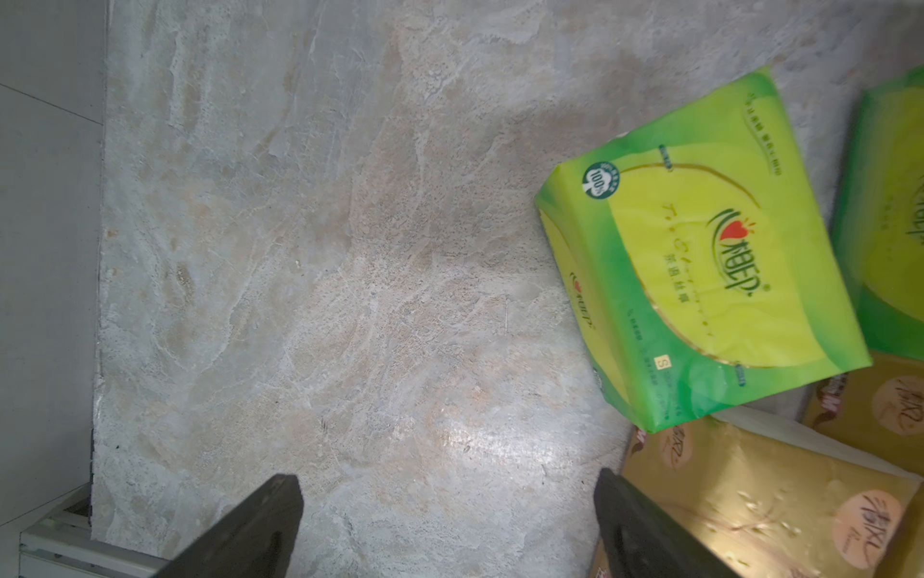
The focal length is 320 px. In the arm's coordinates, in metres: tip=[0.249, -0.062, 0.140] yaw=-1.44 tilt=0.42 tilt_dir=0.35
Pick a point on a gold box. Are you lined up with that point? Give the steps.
Gold box: pixel (760, 505)
Spot straight below the gripper: (468, 366)
Gap right in the picture ≈ 0.129 m
Gap up in the picture ≈ -0.035 m
Picture right, in the arm's axes = (cos(yaw), sin(yaw)) = (cos(-1.44), sin(-1.44)) = (0.130, -0.991)
Picture up, in the arm's axes = (-sin(yaw), cos(yaw)) = (0.991, 0.130)
Move = gap right × picture right + gap up × picture up = 0.129 × (0.130, -0.991) + (-0.035) × (0.991, 0.130) = (-0.018, -0.132) m
Goal = tip + move = (0.249, -0.062) + (-0.018, -0.132) = (0.231, -0.194) m
Distance to move = √((-0.018)² + (-0.132)²) = 0.133 m
Lined up (within 0.02 m)? 0.133 ≥ 0.02, so no
